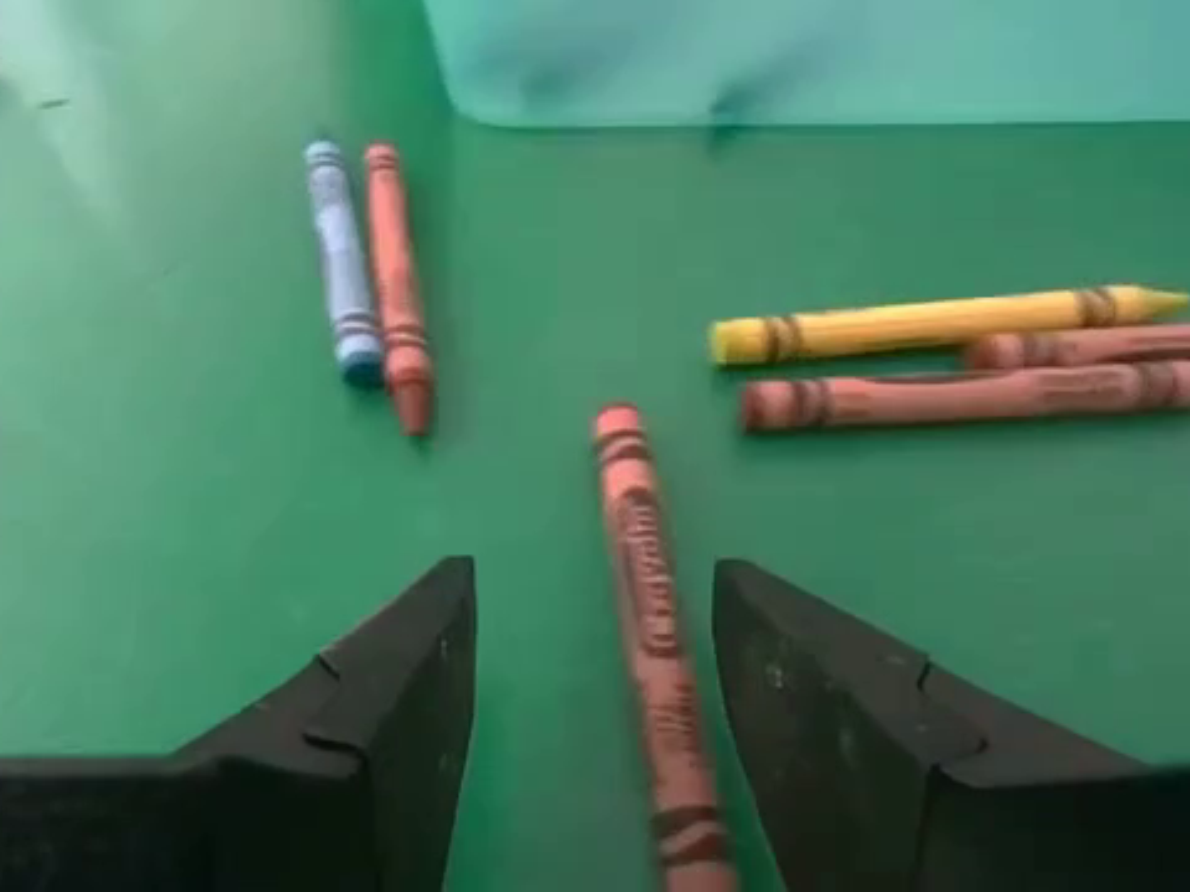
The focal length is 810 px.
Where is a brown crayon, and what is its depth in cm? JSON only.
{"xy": [685, 821], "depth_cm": 10.1}
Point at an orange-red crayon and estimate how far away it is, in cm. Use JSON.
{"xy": [410, 372], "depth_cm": 14.7}
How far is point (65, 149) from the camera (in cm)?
21.4
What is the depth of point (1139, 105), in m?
0.196
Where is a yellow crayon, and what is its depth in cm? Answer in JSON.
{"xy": [841, 333], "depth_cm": 14.9}
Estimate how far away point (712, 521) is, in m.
0.132
